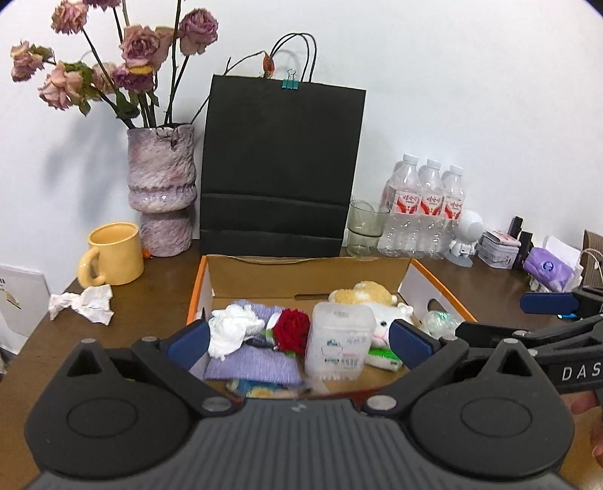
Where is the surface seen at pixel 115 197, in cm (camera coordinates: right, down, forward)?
(-42.2, -12.5, 53.4)

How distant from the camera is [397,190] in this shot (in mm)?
549

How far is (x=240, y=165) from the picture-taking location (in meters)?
0.44

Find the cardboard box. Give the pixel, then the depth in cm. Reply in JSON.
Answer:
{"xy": [433, 279], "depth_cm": 38.9}

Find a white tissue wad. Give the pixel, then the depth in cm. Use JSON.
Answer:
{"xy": [231, 332], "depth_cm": 29.6}

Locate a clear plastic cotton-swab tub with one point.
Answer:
[339, 339]

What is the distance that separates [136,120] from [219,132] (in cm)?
16.2

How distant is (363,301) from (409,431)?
29.2 centimetres

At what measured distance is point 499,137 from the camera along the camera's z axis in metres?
0.54

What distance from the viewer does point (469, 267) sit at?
616 millimetres

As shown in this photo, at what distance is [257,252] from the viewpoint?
502mm

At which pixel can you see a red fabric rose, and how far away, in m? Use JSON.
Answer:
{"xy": [291, 330], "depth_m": 0.308}

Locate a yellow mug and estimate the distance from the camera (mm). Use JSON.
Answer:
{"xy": [113, 254], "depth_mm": 369}

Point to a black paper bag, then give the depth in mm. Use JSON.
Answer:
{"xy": [279, 166], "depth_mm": 445}

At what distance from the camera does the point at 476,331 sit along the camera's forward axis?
0.467 feet

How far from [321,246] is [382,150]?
25.3 cm

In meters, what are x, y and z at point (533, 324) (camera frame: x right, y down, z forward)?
(0.475, 0.147, 0.410)

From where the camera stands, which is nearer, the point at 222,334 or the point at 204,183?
the point at 222,334

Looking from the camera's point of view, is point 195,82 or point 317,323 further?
point 195,82

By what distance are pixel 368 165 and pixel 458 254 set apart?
32.4cm

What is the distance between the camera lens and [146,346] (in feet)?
0.27

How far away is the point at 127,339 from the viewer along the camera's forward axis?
300 mm

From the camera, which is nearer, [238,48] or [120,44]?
[120,44]
